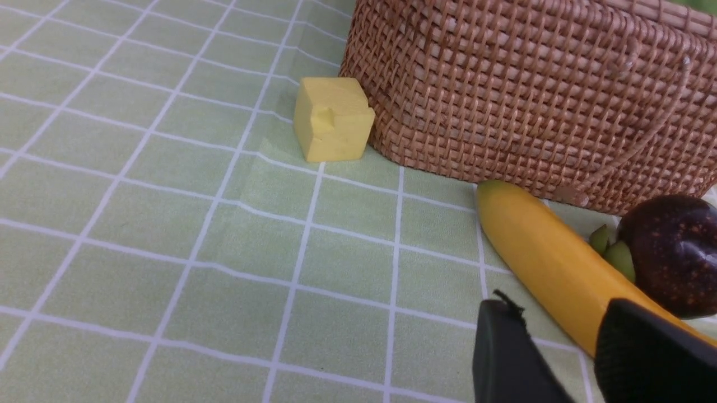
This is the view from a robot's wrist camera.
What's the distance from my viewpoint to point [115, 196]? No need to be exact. 236 mm
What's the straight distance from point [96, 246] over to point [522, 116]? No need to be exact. 217 mm
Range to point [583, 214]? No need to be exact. 317 mm
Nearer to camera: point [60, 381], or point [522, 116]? point [60, 381]
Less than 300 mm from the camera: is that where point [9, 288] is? yes
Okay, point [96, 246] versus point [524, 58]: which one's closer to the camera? point [96, 246]
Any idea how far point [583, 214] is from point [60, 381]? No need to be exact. 287 mm
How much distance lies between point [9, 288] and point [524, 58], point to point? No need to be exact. 245 mm
